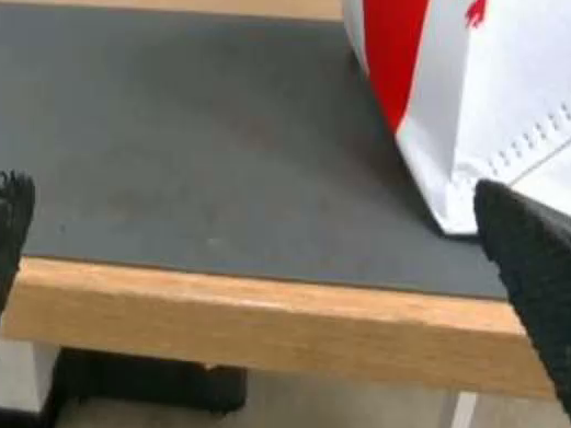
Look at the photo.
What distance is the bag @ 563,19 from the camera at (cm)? 22.7 cm
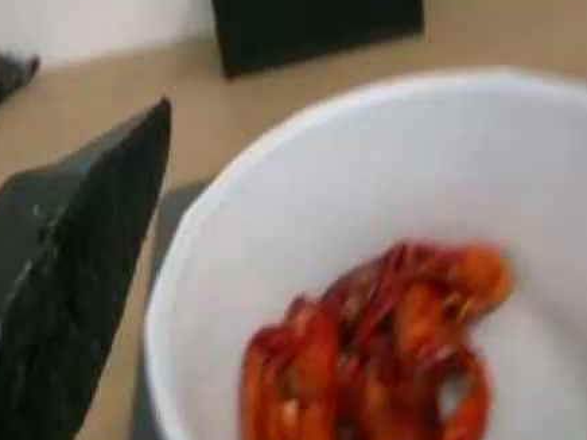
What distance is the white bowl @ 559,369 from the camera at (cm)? 30.7 cm
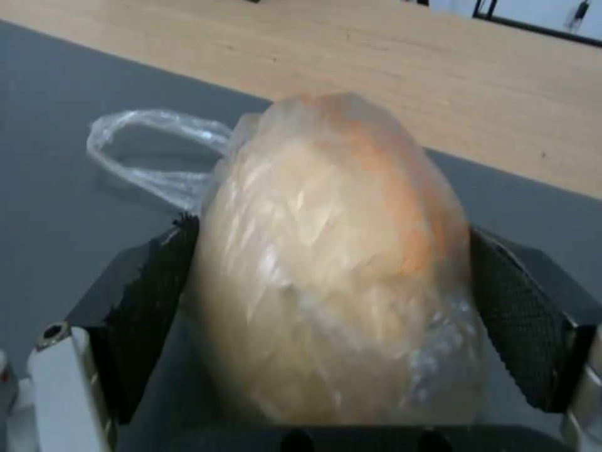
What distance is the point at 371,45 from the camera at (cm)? 27.2 cm
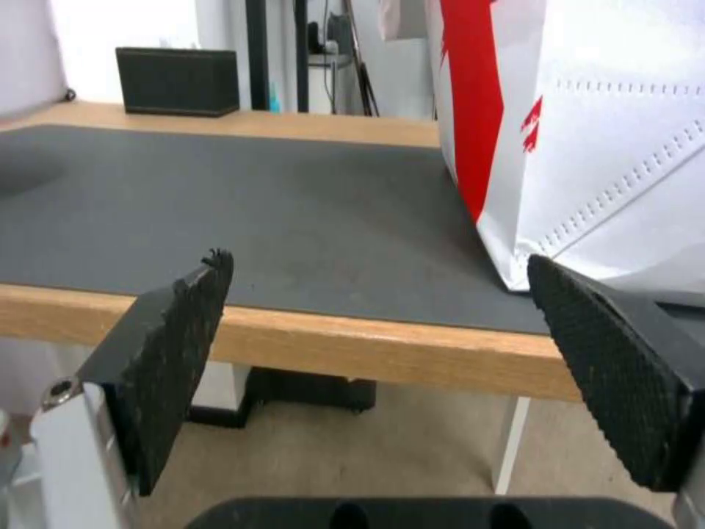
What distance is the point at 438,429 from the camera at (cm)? 118.0 cm
